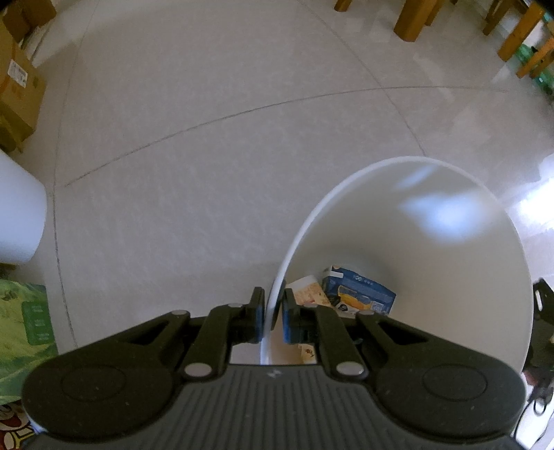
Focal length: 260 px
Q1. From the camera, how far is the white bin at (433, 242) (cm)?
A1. 24.4 cm

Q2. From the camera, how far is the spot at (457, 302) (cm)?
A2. 23.2 cm

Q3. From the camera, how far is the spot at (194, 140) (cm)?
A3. 45.4 cm

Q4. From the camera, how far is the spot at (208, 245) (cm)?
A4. 41.4 cm

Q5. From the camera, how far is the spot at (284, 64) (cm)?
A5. 51.4 cm

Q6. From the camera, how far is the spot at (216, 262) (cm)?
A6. 40.8 cm

